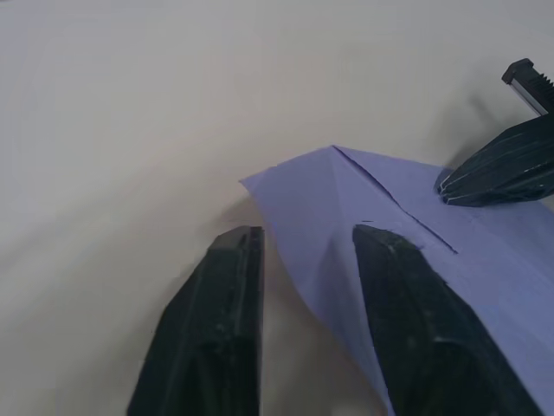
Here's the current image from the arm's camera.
### Find the depth of the sheet at column 432, row 233. No need to be exact.
14cm

### From where the camera sits, does pixel column 50, row 245 lie nearer than pixel column 229, row 273?
no

### How much distance separates the camera from pixel column 120, row 218? No need to be exact.
11cm

### Tell me: pixel column 527, row 196 or pixel column 385, row 280, which is nearer the camera?
pixel column 385, row 280

